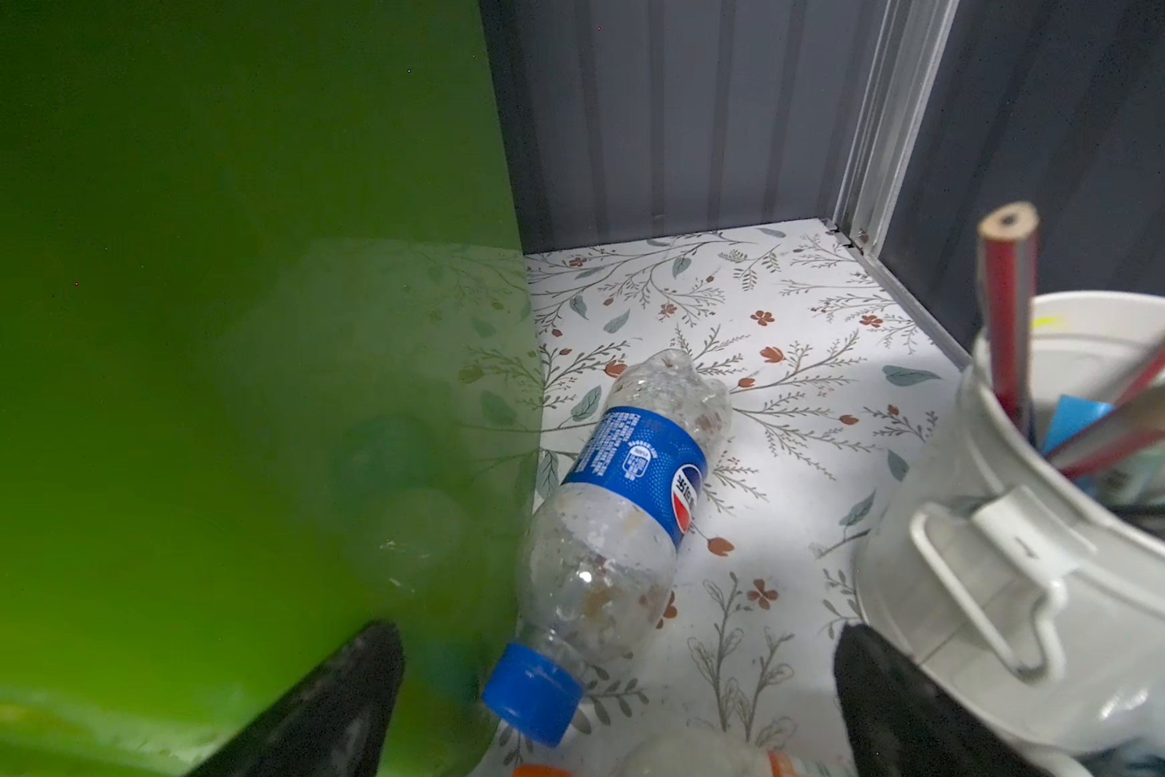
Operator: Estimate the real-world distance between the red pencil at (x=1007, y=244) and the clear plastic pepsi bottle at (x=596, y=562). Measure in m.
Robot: 0.139 metres
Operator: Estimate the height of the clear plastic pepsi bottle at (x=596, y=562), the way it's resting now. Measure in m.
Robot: 0.059 metres
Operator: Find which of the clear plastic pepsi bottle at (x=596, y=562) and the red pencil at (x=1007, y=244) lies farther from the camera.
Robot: the clear plastic pepsi bottle
